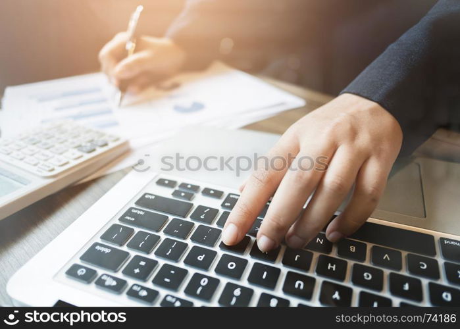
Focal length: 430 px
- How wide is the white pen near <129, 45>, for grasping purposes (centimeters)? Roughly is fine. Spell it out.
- One centimetre.
